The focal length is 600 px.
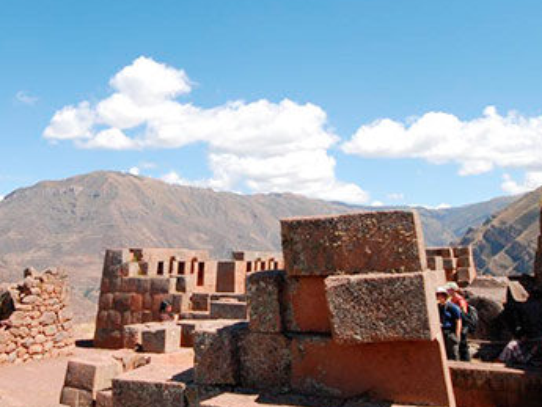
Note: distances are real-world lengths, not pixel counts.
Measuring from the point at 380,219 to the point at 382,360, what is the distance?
3.20 feet

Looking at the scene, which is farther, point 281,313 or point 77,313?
point 77,313

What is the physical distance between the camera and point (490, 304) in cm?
1279

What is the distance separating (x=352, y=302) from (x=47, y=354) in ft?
43.9

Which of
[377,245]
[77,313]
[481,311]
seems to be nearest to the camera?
[377,245]

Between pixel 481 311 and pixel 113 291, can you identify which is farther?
pixel 113 291

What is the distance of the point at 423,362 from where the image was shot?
4146mm

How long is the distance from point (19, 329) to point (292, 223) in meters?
12.2

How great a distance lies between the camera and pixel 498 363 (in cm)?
1003

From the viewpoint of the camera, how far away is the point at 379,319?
404 cm

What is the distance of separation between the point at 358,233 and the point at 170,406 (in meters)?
1.95

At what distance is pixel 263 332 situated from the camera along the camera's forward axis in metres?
4.55

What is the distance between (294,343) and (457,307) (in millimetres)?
5935

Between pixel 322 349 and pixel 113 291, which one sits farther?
pixel 113 291

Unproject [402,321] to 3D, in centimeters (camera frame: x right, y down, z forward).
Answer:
(83, 77, 400)

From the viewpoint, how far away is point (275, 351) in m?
4.51

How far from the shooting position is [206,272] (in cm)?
1754

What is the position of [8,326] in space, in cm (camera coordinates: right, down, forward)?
(-661, 309, 1425)

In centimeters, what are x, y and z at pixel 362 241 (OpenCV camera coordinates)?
(61, 27, 425)

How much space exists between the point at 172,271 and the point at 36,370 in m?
4.97

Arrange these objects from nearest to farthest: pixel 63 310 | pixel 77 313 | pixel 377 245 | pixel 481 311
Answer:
pixel 377 245, pixel 481 311, pixel 63 310, pixel 77 313

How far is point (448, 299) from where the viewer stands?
959 centimetres

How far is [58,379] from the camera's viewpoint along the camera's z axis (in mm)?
12168
